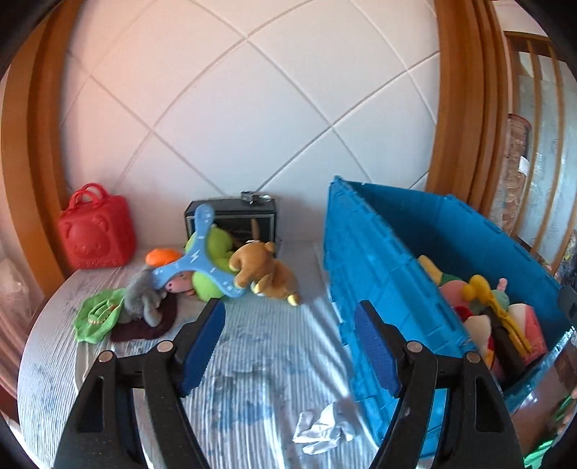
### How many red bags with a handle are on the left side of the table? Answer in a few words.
Just one.

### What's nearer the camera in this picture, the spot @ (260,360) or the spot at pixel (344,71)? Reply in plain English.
The spot @ (260,360) sits closer.

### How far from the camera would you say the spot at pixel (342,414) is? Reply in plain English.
Looks like 302 millimetres.

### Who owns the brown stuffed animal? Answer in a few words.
Can't tell from the photo.

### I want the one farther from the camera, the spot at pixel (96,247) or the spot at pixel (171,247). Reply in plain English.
The spot at pixel (171,247) sits farther back.

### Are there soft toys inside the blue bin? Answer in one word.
Yes

